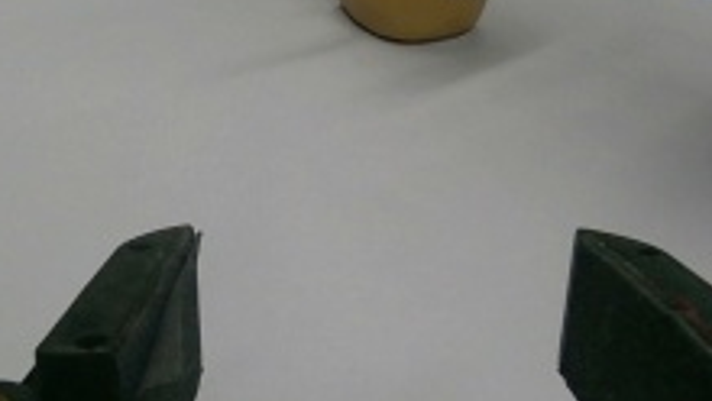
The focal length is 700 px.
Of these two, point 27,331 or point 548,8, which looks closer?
point 27,331

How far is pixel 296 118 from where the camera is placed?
307 mm

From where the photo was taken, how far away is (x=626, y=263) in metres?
0.089

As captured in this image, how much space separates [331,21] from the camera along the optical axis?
1.276 ft

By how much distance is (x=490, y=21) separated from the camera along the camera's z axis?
0.430 meters

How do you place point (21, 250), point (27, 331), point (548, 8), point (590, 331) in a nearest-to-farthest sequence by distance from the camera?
1. point (590, 331)
2. point (27, 331)
3. point (21, 250)
4. point (548, 8)

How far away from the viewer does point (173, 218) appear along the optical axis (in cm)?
24.1

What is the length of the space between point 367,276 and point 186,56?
0.157m

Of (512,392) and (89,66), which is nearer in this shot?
(512,392)

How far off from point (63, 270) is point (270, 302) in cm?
6.6

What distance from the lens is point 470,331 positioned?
22.7 cm

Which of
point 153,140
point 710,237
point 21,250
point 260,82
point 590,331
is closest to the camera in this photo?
point 590,331

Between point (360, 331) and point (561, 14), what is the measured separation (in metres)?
0.311

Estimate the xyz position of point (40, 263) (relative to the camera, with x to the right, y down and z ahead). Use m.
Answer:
(-0.099, 0.020, 0.213)

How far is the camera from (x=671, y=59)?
431 millimetres

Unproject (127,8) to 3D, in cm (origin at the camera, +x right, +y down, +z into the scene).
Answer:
(-11.8, -9.9, 36.0)

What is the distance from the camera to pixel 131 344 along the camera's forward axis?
72 mm

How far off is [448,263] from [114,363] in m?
0.192

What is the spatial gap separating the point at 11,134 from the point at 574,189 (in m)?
0.229

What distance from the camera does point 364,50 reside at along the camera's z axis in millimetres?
371

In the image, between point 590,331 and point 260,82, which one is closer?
point 590,331

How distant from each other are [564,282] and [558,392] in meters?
0.050

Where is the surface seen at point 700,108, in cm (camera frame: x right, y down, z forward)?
(18.2, -4.8, 38.7)
